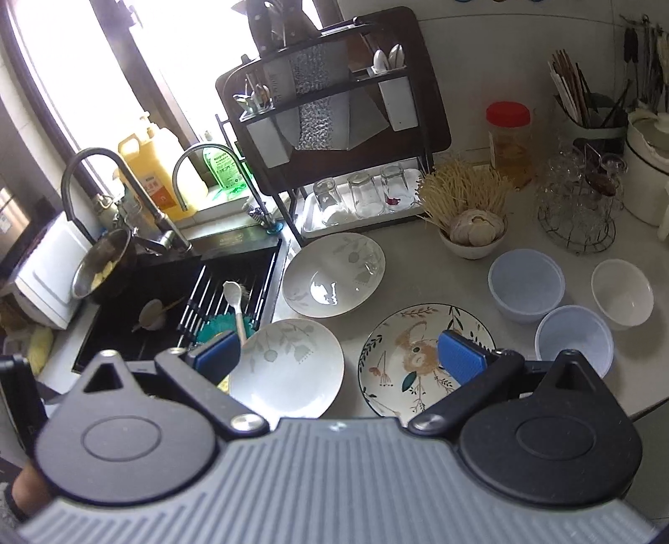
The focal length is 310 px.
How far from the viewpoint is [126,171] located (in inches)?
23.52

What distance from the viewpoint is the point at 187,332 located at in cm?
63.0

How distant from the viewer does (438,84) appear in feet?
1.721

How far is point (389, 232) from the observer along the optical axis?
59.0 cm

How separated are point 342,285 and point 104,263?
86.6 centimetres

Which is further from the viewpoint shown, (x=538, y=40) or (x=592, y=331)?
(x=538, y=40)

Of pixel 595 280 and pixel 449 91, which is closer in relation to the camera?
pixel 595 280

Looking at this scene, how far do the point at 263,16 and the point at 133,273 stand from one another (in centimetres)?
85.9

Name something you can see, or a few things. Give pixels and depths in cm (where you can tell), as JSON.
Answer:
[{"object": "red-lidded jar", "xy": [507, 138], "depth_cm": 50.6}, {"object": "small white bowl", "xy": [622, 297]}, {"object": "deer-pattern plate", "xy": [413, 360], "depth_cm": 39.7}, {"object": "utensil holder", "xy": [585, 113], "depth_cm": 41.7}, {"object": "black rack", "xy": [335, 138], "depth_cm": 48.4}]

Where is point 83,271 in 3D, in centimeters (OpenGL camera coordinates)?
(-86.6, -5.0, -78.5)

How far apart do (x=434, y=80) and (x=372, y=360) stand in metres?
0.487

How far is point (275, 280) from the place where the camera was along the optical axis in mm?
602

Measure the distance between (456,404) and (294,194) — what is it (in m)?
0.613

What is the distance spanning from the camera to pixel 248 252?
69.9 cm

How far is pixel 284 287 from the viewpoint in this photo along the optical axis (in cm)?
52.9

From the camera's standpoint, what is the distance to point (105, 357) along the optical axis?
0.070 metres

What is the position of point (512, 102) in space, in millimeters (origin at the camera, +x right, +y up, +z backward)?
(353, 314, -499)

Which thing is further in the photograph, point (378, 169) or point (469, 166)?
point (378, 169)
